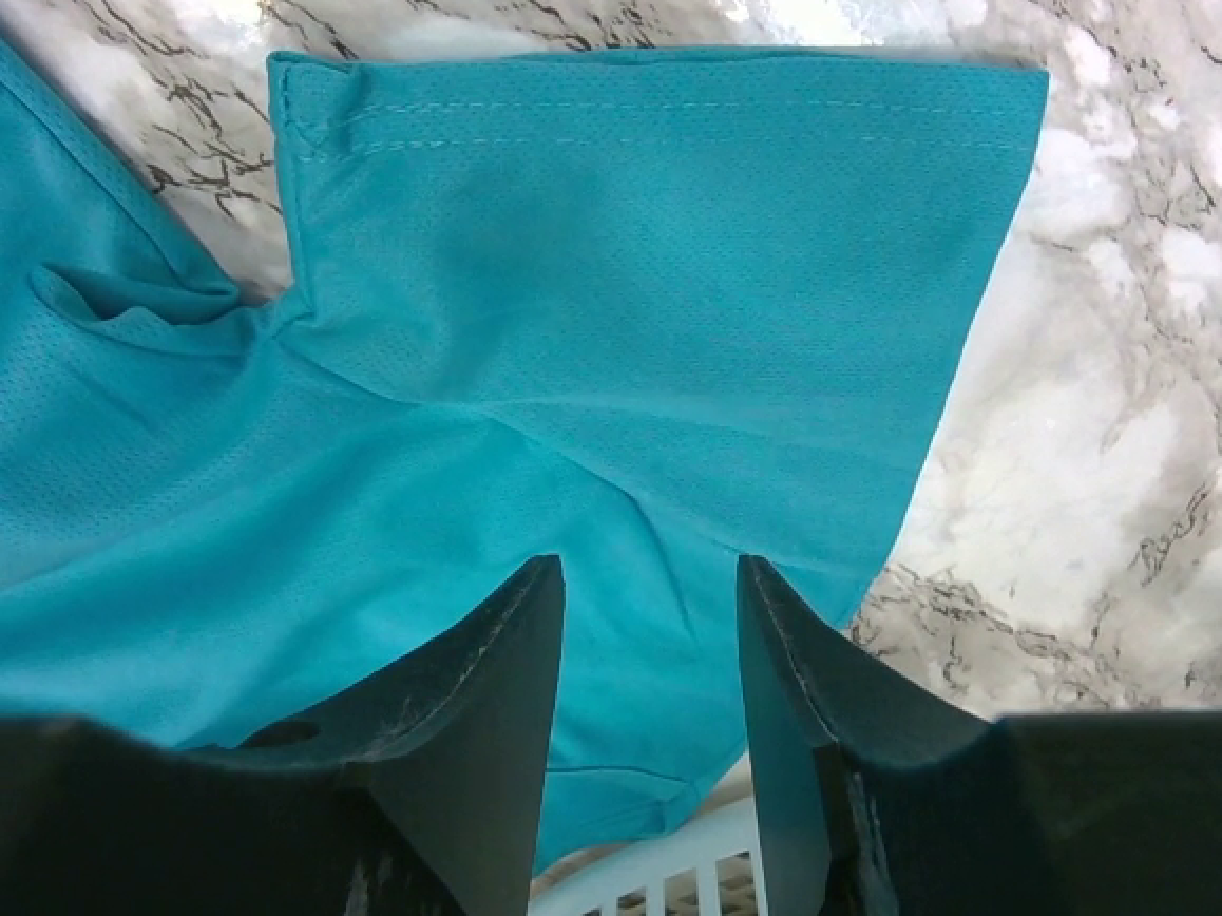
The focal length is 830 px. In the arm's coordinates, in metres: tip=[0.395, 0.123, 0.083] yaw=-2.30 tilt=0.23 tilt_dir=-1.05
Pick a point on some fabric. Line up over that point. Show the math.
Fabric: pixel (625, 311)
Where the gripper would land: (634, 386)
Error right in the image ≈ -0.002 m
Error up in the image ≈ 0.020 m
Image right, in the arm's axes = (cos(yaw), sin(yaw)) = (cos(-2.30), sin(-2.30)) = (-0.666, -0.746)
Image up, in the arm's axes = (-sin(yaw), cos(yaw)) = (0.746, -0.666)
Move = error right × image right + error up × image up = -0.002 × (-0.666, -0.746) + 0.020 × (0.746, -0.666) = (0.016, -0.012) m
Target = tip + move = (0.395, 0.123) + (0.016, -0.012) = (0.411, 0.111) m
Length of the move = √(0.016² + (-0.012)²) = 0.02000 m
Lined up to begin with (within 0.02 m)? 0.02000 ≥ 0.02, so no
